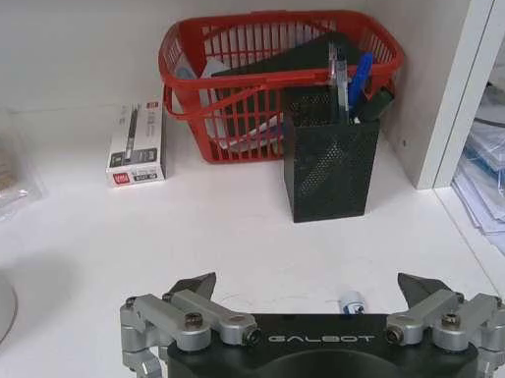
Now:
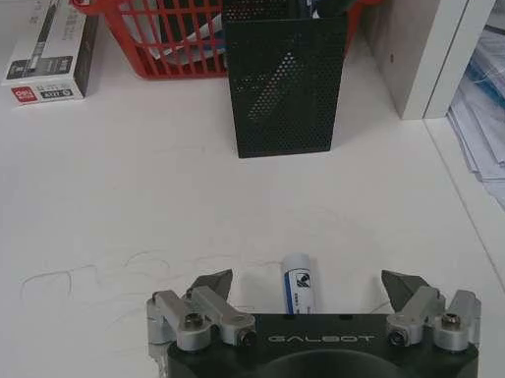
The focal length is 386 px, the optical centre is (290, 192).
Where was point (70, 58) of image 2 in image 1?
[155, 150]
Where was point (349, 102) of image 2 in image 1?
[373, 177]
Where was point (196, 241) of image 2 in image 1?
[269, 286]
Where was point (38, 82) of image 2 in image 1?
[133, 169]
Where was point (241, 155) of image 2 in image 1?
[295, 220]
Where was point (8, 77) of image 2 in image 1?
[110, 165]
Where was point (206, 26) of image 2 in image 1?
[265, 124]
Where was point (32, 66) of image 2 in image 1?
[128, 156]
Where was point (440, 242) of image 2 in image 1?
[458, 281]
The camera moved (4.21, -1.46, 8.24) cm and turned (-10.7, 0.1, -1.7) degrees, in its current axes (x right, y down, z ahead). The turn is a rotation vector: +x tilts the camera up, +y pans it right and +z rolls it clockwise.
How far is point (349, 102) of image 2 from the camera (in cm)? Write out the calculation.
Same point in image 1: (373, 177)
Lens distortion: small
Corrected for the turn = (373, 177) rotated by (10.7, -0.1, 1.7) degrees = (376, 106)
Disparity in x = 376 − 349 = 27 px
Pixels from centre = 376 − 290 = 86 px
Depth = (focal length × move right − pixels from centre × move ahead) ÷ disparity = (386 × 4.21 − 86 × 8.24) ÷ 27 = (1625.06 − 708.64) ÷ 27 = 916.42 ÷ 27 = 33.9 cm
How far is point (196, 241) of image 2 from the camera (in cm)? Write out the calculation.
Same point in image 1: (269, 286)
Lens distortion: small
Corrected for the turn = (269, 286) rotated by (10.7, -0.1, 1.7) degrees = (267, 212)
Disparity in x = 267 − 196 = 71 px
Pixels from centre = 267 − 290 = -23 px
Depth = (focal length × move right − pixels from centre × move ahead) ÷ disparity = (386 × 4.21 − (-23) × 8.24) ÷ 71 = (1625.06 − (-189.52)) ÷ 71 = 1814.58 ÷ 71 = 25.6 cm
